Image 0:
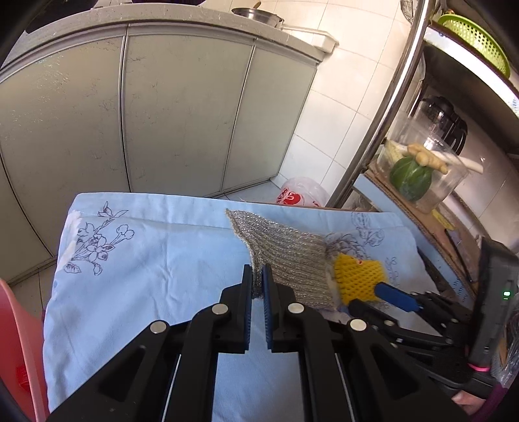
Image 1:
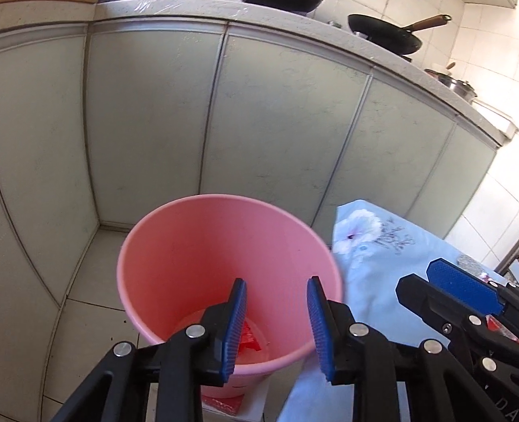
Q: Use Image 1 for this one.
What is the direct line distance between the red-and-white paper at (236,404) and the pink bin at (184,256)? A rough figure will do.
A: 10 in.
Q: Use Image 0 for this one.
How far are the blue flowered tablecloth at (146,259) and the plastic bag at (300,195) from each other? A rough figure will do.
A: 29 in.
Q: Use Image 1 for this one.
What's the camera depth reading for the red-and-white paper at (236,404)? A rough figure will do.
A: 11 in.
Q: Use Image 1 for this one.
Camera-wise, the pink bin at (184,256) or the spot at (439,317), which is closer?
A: The spot at (439,317).
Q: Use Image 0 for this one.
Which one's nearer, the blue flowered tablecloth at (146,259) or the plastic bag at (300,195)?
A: The blue flowered tablecloth.
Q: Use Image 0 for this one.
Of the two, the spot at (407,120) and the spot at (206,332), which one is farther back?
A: The spot at (407,120).
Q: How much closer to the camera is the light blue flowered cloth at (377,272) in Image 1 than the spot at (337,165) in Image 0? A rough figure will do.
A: 22 in.
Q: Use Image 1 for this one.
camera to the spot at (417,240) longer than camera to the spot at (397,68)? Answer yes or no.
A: No.
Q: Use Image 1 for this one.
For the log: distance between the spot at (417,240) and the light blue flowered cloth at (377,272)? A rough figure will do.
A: 5 in.
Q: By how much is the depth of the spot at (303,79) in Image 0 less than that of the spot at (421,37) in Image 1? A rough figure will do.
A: 7 in.
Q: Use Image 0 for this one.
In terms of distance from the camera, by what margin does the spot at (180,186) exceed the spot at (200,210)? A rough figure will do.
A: 20 in.
